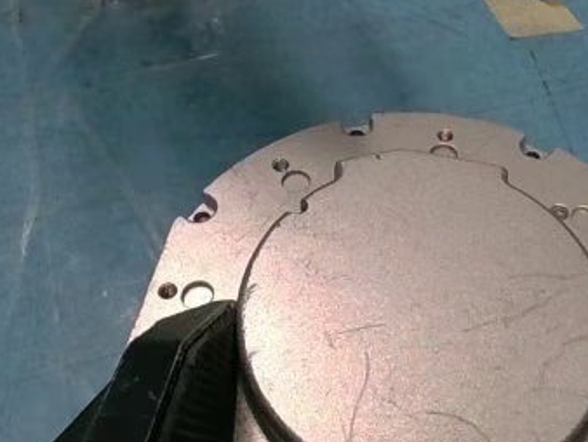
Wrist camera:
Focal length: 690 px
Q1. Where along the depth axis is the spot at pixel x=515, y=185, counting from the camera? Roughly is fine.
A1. 4 inches.

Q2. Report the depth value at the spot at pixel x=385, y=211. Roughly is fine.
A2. 4 inches.

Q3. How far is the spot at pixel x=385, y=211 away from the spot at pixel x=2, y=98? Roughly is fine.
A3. 5 inches.

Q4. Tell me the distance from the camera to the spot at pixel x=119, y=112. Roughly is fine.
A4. 7 inches.

